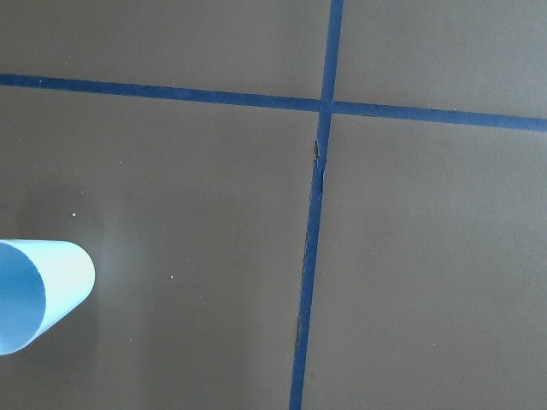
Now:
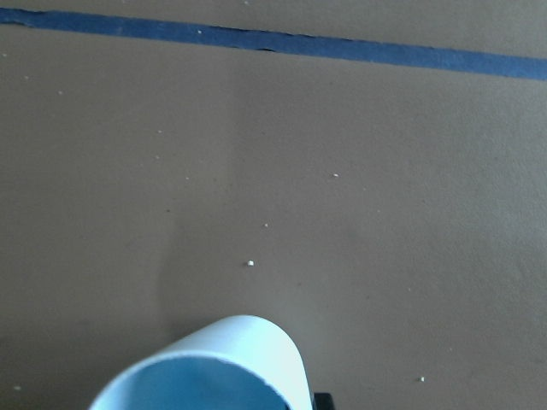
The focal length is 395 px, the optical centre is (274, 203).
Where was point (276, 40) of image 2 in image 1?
[84, 85]
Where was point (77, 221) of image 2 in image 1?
out of view
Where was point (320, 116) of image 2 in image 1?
[110, 128]
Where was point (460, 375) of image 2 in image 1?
[193, 274]
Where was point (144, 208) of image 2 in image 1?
[12, 185]
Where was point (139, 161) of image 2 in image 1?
[9, 157]
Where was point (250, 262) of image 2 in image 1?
[73, 214]
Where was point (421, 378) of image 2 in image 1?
[171, 276]
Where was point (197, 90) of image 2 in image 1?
[40, 115]
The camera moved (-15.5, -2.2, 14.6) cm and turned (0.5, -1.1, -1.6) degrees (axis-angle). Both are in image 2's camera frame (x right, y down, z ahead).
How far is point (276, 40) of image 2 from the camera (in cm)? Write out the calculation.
Match in image 1: (84, 85)
Lens distortion: small
Without the rotation = (84, 85) rotated by (-0.5, 1.1, 1.6) degrees = (97, 85)
Shift in x = 97 - 276 = -179 px
Pixels from centre = 97 - 274 = -177 px
Depth = (focal length * move right - pixels from centre * move ahead) / shift = (395 * (-15.5) - (-177) * 14.6) / (-179) = (-6122.5 - (-2584.2)) / (-179) = -3538.3 / (-179) = 19.8 cm
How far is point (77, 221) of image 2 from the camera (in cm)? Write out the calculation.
Match in image 1: out of view, so can't triangulate
Depth ~ 20.3 cm
